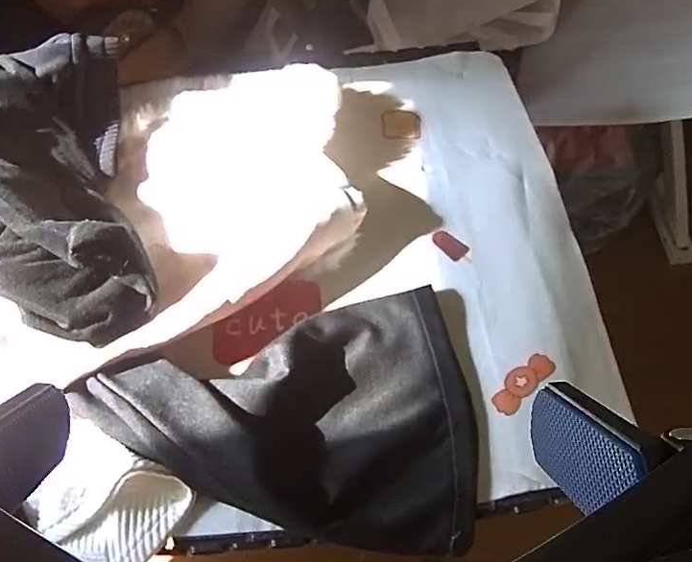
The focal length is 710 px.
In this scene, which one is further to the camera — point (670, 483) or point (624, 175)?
point (624, 175)

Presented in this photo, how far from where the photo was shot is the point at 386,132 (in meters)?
0.724

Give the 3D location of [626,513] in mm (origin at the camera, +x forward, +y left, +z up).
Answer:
(77, -33, -28)

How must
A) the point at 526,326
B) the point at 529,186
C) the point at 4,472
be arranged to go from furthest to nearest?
the point at 529,186 > the point at 526,326 > the point at 4,472

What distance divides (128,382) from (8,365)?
100 millimetres

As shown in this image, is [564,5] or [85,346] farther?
[564,5]

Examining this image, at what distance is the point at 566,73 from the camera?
1053 millimetres

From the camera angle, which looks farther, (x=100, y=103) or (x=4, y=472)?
(x=100, y=103)

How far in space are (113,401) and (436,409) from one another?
9.50 inches

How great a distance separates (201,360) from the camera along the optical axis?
577 mm

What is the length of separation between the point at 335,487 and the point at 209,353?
15.8 cm

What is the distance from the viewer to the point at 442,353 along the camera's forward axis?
0.569 metres

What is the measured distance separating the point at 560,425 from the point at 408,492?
40.2cm

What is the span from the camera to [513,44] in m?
1.086

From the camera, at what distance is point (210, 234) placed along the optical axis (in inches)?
23.93

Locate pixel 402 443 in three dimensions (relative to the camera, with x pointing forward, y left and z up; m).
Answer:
(0.528, -0.043, -0.121)

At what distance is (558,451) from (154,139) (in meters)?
0.618

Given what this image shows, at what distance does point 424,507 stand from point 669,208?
36.12 inches

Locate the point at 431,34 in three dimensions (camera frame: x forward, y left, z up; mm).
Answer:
(1061, -135, 377)

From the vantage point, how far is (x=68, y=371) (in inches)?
20.44

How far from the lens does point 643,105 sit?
0.962 meters

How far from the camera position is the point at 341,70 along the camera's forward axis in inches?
31.08

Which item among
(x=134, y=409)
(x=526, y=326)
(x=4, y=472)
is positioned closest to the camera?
(x=4, y=472)
